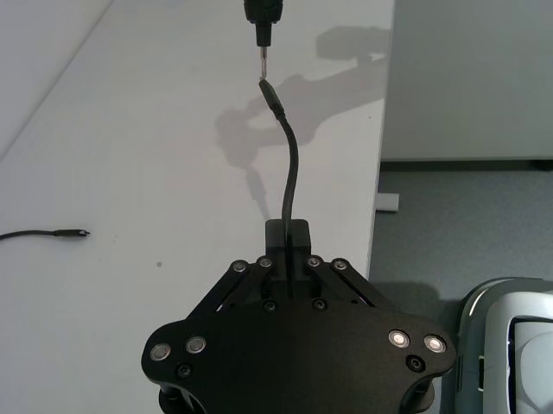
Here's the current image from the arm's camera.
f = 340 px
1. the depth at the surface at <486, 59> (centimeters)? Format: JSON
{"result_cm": 70.2}
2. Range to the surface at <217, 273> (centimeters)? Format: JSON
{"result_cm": 26.9}
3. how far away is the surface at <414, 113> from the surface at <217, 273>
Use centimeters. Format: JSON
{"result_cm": 74.6}
